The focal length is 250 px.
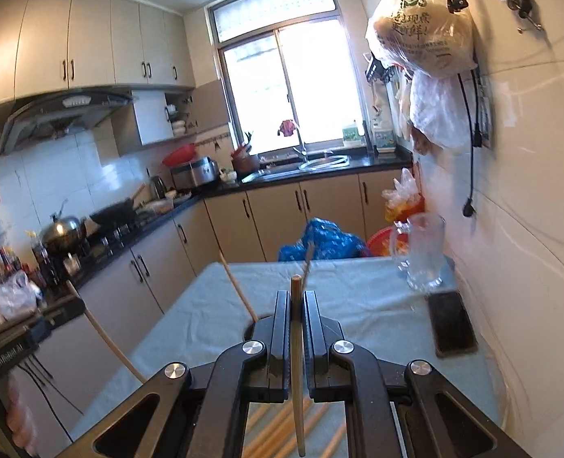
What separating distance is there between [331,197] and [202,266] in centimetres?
99.8

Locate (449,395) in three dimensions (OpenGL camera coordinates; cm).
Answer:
(4.6, -4.7, -4.6)

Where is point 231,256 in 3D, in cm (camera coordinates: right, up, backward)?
(-39.4, -21.4, -192.5)

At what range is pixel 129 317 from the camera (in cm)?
103.2

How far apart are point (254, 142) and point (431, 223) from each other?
1.875m

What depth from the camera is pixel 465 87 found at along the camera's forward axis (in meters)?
0.423

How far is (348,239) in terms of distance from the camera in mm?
882

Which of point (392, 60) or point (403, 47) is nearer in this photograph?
point (403, 47)

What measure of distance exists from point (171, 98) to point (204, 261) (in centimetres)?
149.0

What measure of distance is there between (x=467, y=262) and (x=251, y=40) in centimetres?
230.9

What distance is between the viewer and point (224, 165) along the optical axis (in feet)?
7.184

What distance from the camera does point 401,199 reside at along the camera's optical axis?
115.1cm

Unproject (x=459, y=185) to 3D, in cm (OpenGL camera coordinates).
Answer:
(56.1, 14.1, -63.9)

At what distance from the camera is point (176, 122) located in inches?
75.59

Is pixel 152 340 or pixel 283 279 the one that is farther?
pixel 283 279

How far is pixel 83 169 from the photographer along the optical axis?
1269mm

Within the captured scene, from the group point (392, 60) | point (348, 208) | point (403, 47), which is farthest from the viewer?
point (348, 208)

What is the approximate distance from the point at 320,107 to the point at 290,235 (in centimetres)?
110.9

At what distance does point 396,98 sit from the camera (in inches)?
49.26

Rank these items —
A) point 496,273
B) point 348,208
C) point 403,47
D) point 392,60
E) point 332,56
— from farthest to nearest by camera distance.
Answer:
point 332,56
point 348,208
point 392,60
point 496,273
point 403,47

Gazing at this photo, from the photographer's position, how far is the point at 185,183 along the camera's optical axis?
171.7 centimetres

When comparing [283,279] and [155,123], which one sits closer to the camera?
[283,279]

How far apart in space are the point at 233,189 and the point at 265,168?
50.1 cm
